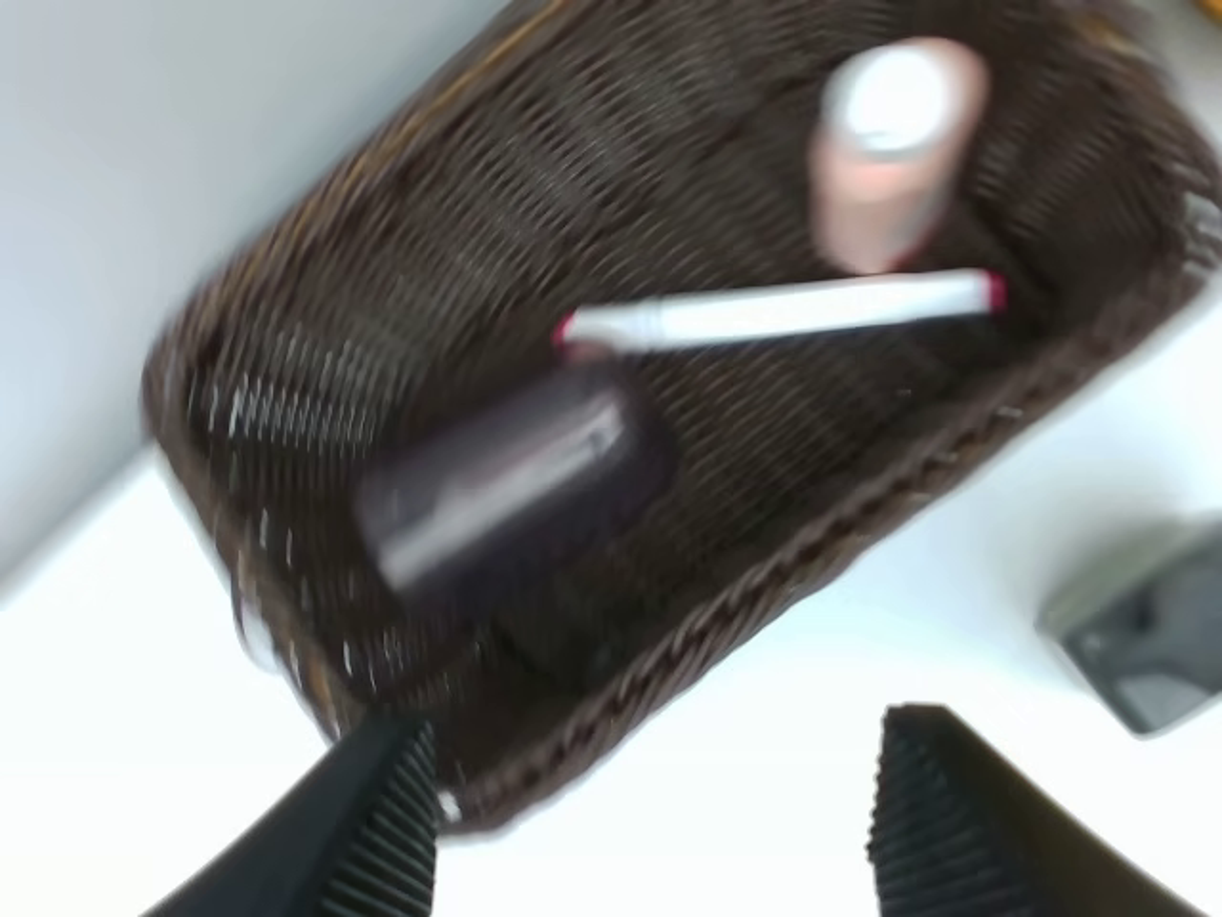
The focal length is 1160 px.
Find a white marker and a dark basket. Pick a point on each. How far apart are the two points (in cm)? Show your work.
White marker: at (785, 310), depth ~ 39.7 cm
Dark basket: at (800, 553), depth ~ 32.3 cm
Difference in the image plane ~ 7.7 cm
Depth difference = 39.7 - 32.3 = 7.4 cm
Distance = sqrt(difference in the image plane**2 + depth difference**2) = sqrt(7.7**2 + 7.4**2) = 10.7 cm
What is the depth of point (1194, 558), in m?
0.300
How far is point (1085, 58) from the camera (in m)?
0.329
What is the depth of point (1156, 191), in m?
0.321
